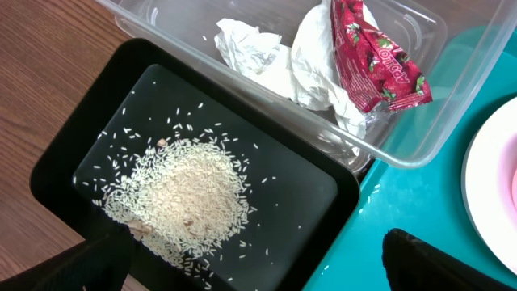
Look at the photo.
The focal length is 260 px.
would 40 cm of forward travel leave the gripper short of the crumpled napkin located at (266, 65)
No
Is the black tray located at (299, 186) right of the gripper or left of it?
Right
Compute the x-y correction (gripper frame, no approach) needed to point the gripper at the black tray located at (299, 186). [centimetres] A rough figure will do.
Right: 4 cm, then down: 8 cm
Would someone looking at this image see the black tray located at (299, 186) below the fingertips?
No
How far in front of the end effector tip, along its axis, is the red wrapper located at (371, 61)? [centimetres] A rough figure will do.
About 15 cm
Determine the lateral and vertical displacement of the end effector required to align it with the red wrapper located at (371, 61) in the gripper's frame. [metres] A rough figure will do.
Right: 0.09 m, then up: 0.04 m
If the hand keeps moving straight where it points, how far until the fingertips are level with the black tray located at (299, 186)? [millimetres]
About 149 mm
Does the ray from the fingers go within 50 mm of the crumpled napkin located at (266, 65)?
Yes
